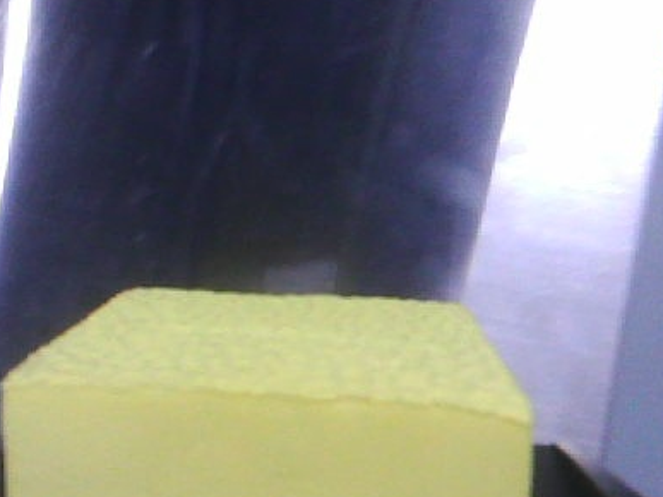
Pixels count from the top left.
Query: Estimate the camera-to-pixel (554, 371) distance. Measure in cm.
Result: 22.4 centimeters
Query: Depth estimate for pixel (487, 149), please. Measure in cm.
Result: 23.5 centimeters
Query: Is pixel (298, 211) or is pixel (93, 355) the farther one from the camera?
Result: pixel (298, 211)
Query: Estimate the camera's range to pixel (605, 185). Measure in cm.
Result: 23.1 centimeters
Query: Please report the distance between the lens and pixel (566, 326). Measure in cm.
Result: 22.6 centimeters
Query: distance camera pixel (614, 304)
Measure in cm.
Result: 22.5 centimeters
